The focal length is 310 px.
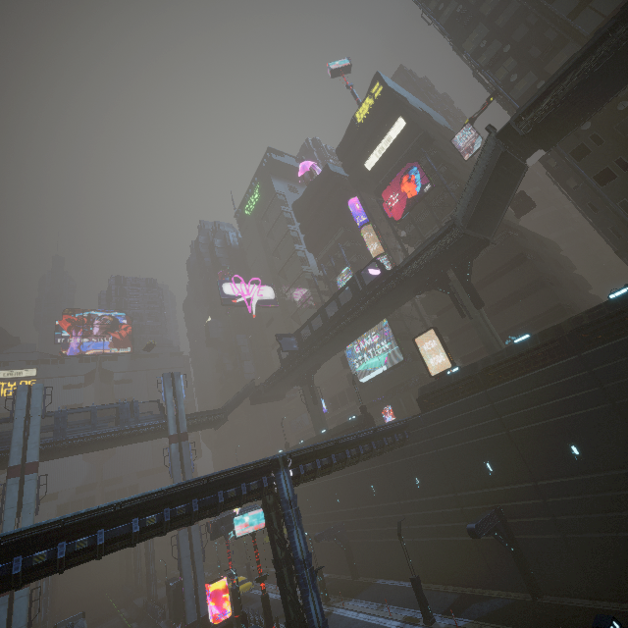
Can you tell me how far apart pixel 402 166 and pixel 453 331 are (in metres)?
22.1

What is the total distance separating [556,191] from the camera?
7594 centimetres

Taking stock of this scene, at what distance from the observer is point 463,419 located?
23250 millimetres

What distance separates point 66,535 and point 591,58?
36.4 metres

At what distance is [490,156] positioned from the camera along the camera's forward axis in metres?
23.2

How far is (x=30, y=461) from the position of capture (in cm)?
3052

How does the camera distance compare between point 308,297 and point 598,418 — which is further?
point 308,297

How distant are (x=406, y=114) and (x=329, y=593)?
54.8 metres

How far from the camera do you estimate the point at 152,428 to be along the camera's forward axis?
127 feet

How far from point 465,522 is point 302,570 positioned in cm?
1327

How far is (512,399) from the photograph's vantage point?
67.8 ft

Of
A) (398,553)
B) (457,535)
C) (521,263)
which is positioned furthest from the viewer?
(521,263)

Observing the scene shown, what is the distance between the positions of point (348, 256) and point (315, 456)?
117 ft

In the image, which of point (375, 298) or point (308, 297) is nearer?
point (375, 298)

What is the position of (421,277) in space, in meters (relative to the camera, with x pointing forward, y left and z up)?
(29.45, -10.08, 3.45)

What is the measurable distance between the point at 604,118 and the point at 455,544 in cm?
3598

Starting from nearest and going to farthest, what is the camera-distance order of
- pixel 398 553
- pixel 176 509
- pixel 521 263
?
1. pixel 176 509
2. pixel 398 553
3. pixel 521 263

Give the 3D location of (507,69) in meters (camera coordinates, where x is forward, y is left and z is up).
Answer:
(30.52, -18.83, 23.79)

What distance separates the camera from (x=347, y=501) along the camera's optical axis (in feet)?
109

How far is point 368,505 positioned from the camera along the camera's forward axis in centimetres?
3100

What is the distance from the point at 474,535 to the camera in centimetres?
1891

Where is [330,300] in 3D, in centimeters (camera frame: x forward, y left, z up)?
(3691, -190, 156)

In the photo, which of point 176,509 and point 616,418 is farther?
point 616,418
